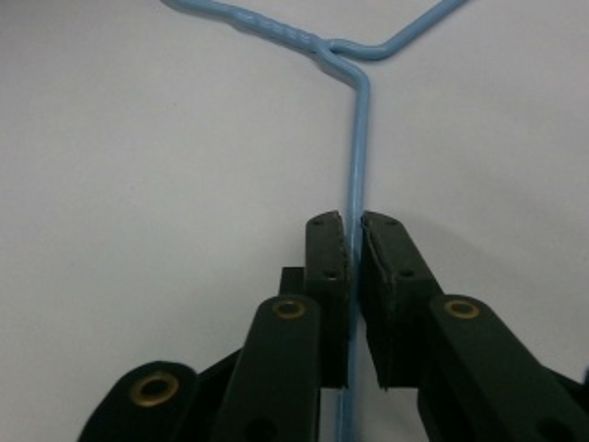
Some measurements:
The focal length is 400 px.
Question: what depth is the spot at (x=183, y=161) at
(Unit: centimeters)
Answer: 12.7 cm

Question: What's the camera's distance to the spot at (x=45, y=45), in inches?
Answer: 5.8 in

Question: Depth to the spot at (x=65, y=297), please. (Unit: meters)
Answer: 0.117 m

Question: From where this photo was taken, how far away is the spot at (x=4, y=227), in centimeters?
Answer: 12.6 cm

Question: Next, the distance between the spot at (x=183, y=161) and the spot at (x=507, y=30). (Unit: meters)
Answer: 0.116 m

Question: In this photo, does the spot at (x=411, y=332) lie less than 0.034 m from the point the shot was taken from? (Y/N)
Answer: N

